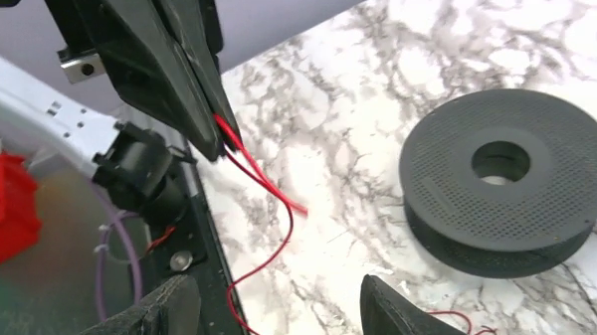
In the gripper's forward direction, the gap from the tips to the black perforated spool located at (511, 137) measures 10.8 in.
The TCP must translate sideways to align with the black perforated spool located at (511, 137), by 9.1 in to the right.
